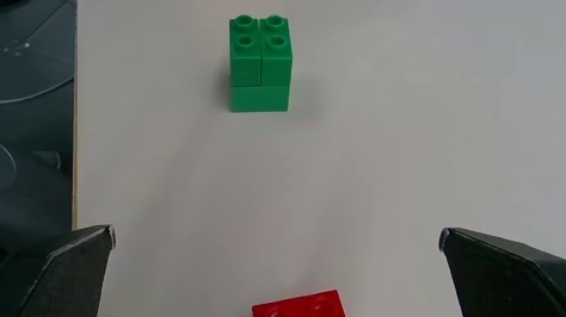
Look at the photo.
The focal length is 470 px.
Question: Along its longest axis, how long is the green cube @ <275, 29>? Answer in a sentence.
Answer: Based on the photo, the length of the green cube @ <275, 29> is estimated at 3.4 centimeters.

